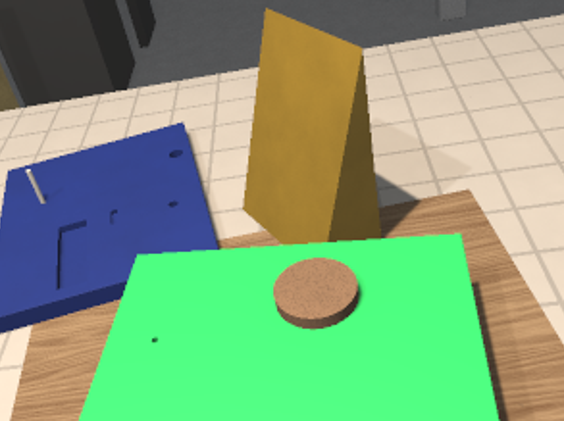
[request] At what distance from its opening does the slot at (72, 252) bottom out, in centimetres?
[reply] 0.7
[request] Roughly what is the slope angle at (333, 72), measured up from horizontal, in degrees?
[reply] 70
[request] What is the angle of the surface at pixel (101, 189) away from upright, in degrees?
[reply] 90
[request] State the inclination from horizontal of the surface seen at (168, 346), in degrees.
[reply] 1
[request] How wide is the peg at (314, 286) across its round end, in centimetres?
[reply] 5.1
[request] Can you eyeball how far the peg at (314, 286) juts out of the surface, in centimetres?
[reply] 0.9
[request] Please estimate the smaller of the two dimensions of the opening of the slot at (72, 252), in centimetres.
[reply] 2.5
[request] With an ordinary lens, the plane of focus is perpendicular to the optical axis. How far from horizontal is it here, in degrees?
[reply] 52
